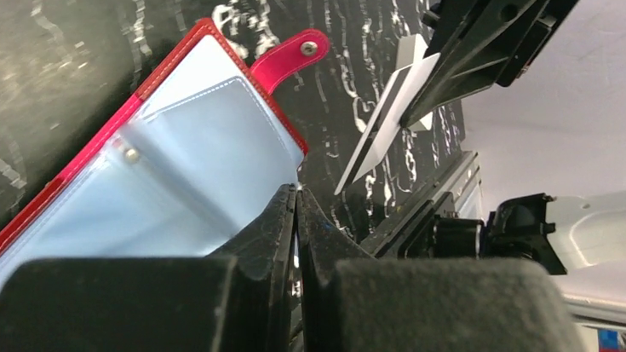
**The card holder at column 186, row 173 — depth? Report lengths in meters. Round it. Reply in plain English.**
The range from the camera to the card holder at column 186, row 173 is 0.17 m.

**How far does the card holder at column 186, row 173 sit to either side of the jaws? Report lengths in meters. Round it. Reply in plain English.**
The horizontal offset in the image from the tool tip to the card holder at column 186, row 173 is 0.05 m to the left.

